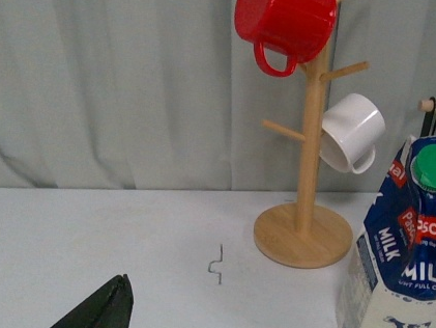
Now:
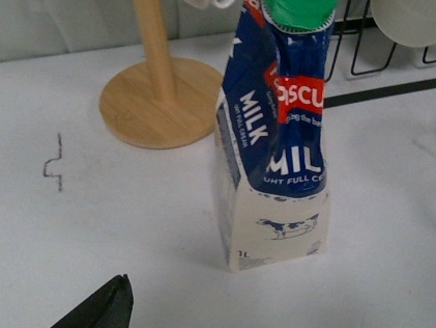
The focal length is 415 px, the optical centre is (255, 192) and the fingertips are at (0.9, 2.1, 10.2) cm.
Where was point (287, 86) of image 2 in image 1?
[423, 221]
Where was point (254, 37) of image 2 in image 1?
[393, 193]
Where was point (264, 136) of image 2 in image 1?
[397, 256]
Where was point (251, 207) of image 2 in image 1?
[382, 304]
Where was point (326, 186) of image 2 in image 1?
out of view
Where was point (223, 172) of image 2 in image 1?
[358, 282]
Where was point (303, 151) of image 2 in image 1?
[428, 266]
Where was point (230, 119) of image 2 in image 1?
[370, 244]
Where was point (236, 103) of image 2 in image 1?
[375, 234]
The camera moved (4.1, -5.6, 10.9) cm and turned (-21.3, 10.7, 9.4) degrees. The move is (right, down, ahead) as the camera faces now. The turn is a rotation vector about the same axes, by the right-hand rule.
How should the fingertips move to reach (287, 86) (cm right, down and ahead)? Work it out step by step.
Same point in image 1: (423, 221)
Lens distortion: small
Without the rotation = (423, 221) rotated by (21.3, -10.7, -9.4) degrees = (334, 44)
Shift in x = 334 − 287 = 47 px
Pixels from centre = 334 − 255 = 79 px
Depth = (focal length × move right − pixels from centre × move ahead) / shift = (415 × 4.1 − 79 × 10.9) / 47 = (1701.5 − 861.1) / 47 = 840.4 / 47 = 17.9 cm
Right of the camera = (x − centre x) × depth / focal length = (287 − 255) × 17.9 / 415 = 1.4 cm
Down from the camera = (y − centre y) × depth / focal length = (86 − 192) × 17.9 / 415 = -4.6 cm
From the fingertips = (right, down, depth) − fingertips = (1.4, -4.6, 17.9) − (0.9, 2.1, 10.2) = (0.5, -6.7, 7.7) cm
Between the fingers? no
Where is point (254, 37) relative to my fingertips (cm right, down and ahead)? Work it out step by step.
Same point in image 1: (393, 193)
Lens distortion: small
Without the rotation = (393, 193) rotated by (21.3, -10.7, -9.4) degrees = (303, 17)
Shift in x = 303 − 254 = 49 px
Pixels from centre = 303 − 255 = 48 px
Depth = (focal length × move right − pixels from centre × move ahead) / shift = (415 × 4.1 − 48 × 10.9) / 49 = (1701.5 − 523.2) / 49 = 1178.3 / 49 = 24.0 cm
Right of the camera = (x − centre x) × depth / focal length = (254 − 255) × 24.0 / 415 = -0.1 cm
Down from the camera = (y − centre y) × depth / focal length = (37 − 192) × 24.0 / 415 = -9.0 cm
From the fingertips = (right, down, depth) − fingertips = (-0.1, -9.0, 24.0) − (0.9, 2.1, 10.2) = (-1.0, -11.1, 13.8) cm
Between the fingers? no
